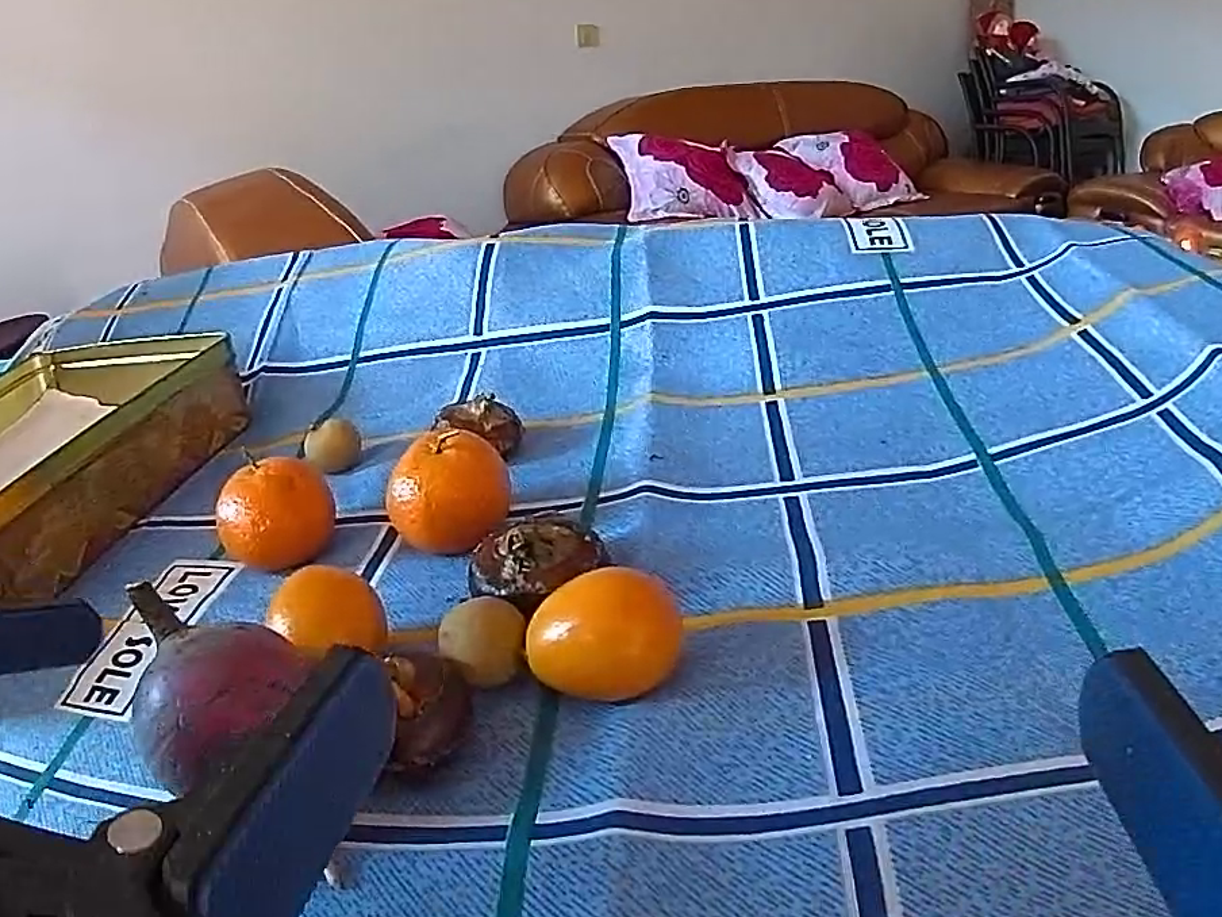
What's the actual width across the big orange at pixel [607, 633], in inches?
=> Roughly 1.6 in
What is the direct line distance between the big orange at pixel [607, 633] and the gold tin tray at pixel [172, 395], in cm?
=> Roughly 28.9 cm
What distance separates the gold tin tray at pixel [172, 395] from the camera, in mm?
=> Roughly 342 mm
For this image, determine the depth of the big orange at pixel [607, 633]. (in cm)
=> Roughly 20.4 cm
